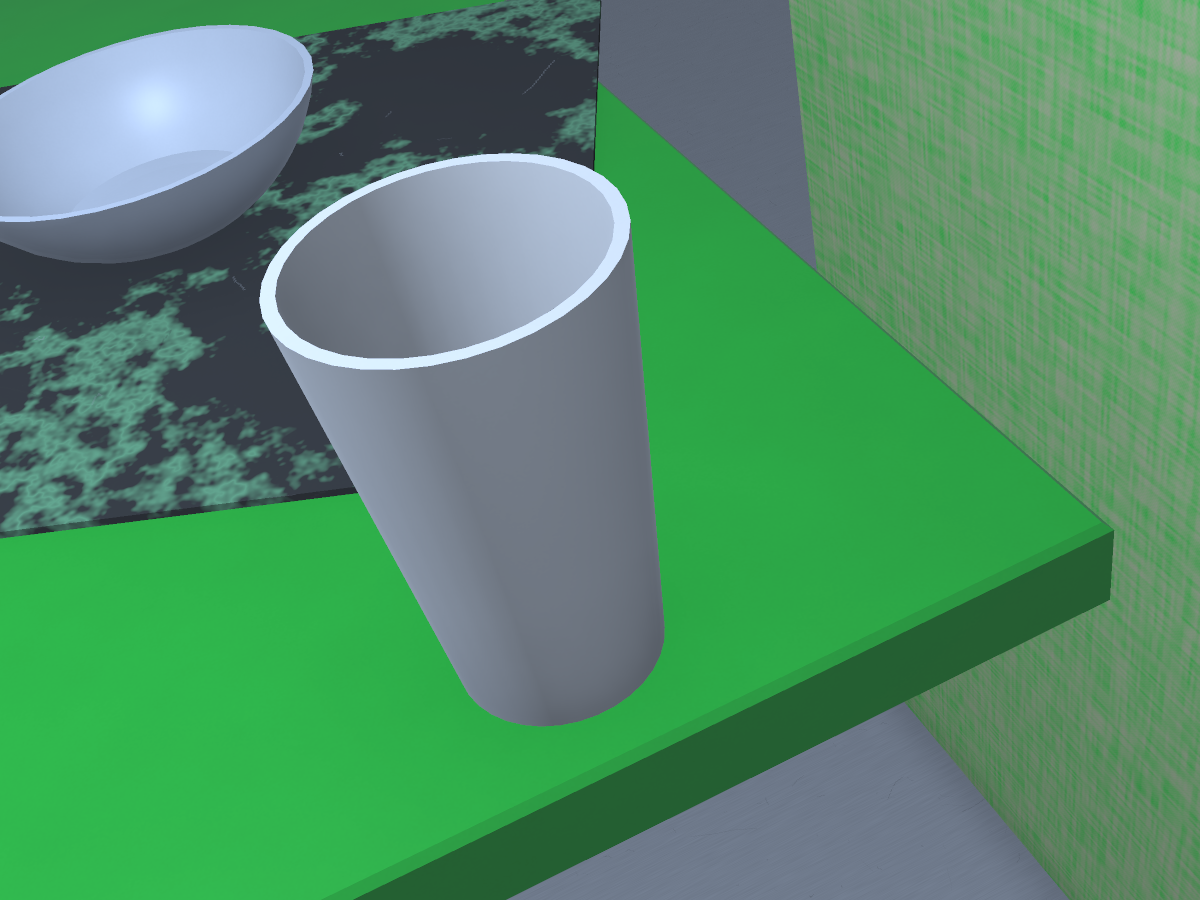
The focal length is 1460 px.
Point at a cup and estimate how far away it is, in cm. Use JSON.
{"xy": [492, 426], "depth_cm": 25.4}
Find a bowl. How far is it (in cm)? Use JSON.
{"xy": [149, 141], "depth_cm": 55.9}
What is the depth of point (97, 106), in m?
0.56
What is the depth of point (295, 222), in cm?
50.9
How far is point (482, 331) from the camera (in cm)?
31.6
